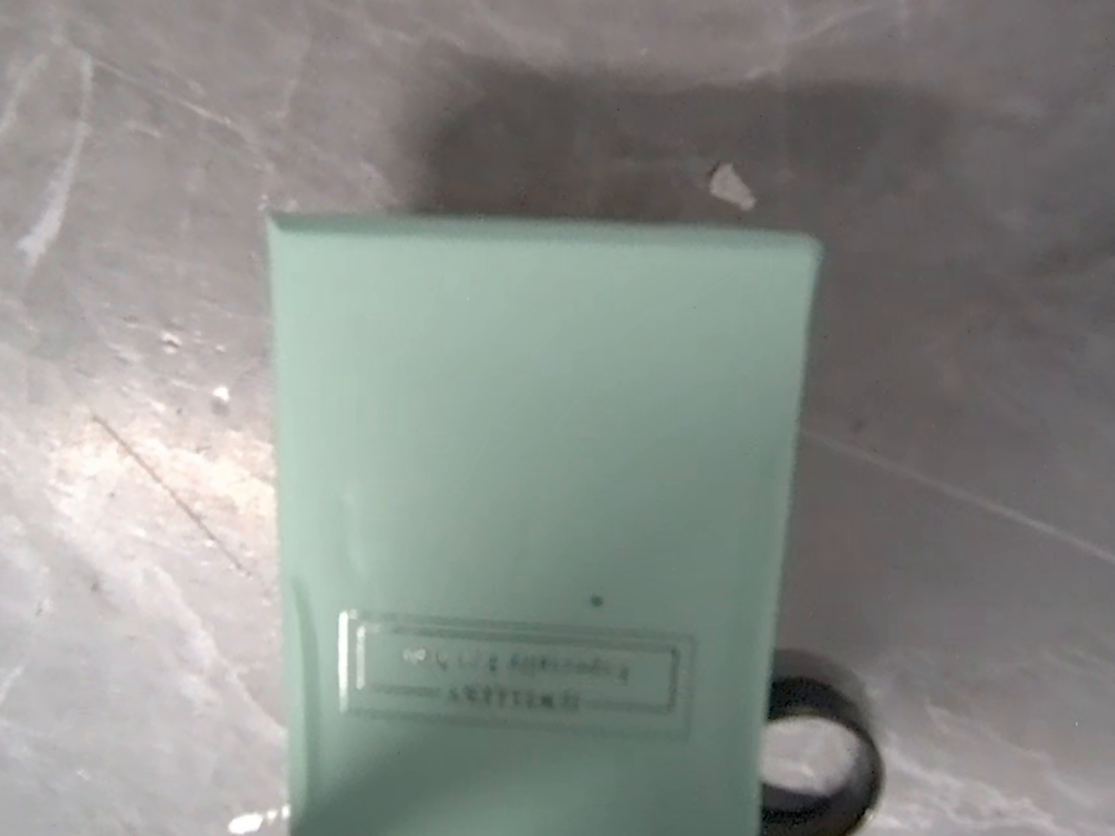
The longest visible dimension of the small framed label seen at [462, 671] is 1.3 inches.
